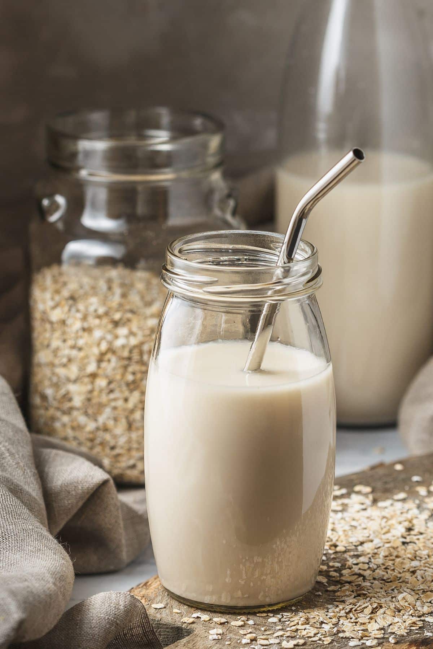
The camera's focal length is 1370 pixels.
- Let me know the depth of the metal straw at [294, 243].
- 0.521 m
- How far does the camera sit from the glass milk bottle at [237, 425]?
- 0.513 m
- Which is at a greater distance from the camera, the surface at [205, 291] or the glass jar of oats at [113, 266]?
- the glass jar of oats at [113, 266]
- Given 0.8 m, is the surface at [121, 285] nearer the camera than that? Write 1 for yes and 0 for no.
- 1
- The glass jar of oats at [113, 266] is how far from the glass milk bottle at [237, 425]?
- 0.172 m
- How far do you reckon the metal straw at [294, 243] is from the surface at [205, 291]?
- 0.039 m
